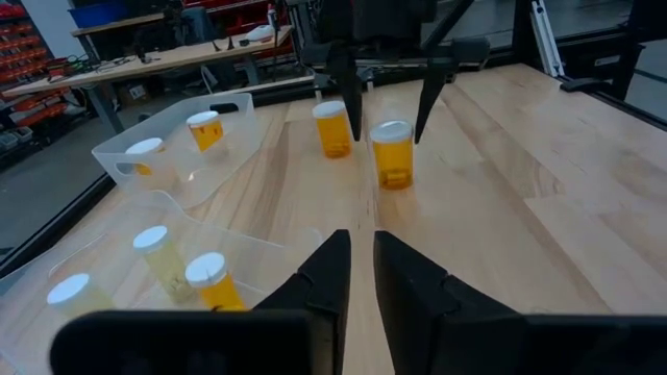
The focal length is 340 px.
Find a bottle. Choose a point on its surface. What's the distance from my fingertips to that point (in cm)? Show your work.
Where the fingertips would meet: pixel (367, 250), depth ≈ 11.0 cm
Bottle: pixel (393, 154), depth ≈ 35.3 cm
Ahead = object depth - fingertip depth = 35.3 - 11.0 = 24.3 cm
Right of the fingertips ≈ 5.0 cm
Down from the fingertips ≈ -5.7 cm
Distance = √(ahead² + right² + down²) = √(24.3² + 5.0² + (-5.7)²) = 25.5 cm
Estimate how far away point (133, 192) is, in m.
0.44
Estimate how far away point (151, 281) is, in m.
0.32
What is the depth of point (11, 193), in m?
2.88
